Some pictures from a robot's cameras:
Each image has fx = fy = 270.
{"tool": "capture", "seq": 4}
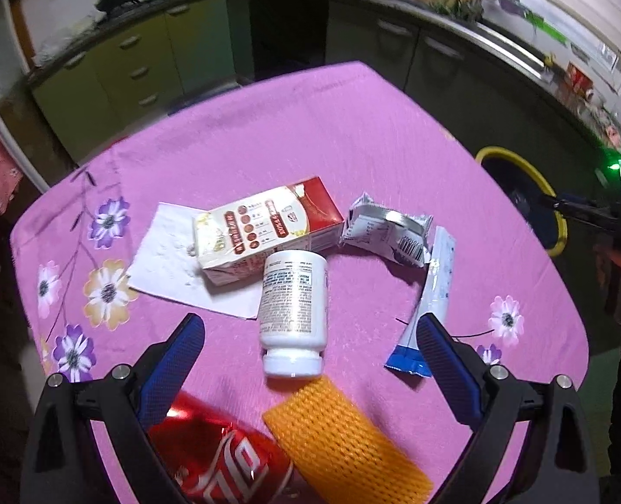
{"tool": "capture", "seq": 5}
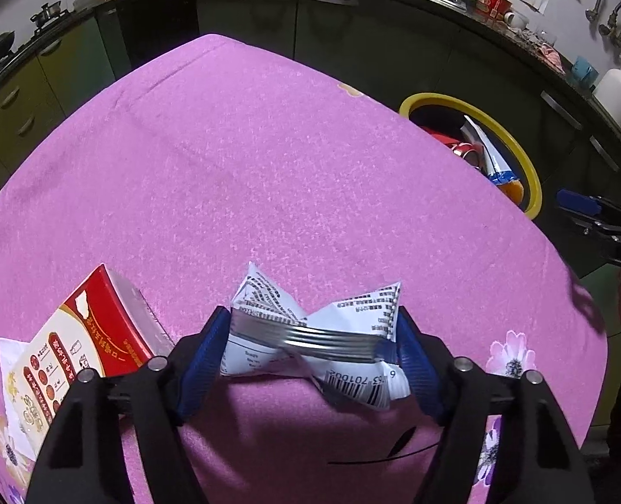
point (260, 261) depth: 5 in
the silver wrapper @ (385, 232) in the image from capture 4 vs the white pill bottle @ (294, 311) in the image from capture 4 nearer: the white pill bottle
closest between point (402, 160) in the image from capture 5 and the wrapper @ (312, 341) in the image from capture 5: the wrapper @ (312, 341) in the image from capture 5
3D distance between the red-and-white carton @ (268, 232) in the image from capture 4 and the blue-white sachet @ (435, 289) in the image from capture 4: 5 in
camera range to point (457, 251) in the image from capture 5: 6 in
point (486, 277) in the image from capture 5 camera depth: 6 in
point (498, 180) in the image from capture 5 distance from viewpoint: 10 in
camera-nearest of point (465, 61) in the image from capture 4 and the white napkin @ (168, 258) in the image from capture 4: the white napkin @ (168, 258) in the image from capture 4
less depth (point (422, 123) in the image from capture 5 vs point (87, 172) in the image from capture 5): point (87, 172) in the image from capture 5
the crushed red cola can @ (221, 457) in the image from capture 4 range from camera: 4 in
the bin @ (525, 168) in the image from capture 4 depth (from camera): 16 in
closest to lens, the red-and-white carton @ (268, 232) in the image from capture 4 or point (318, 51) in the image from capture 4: the red-and-white carton @ (268, 232) in the image from capture 4
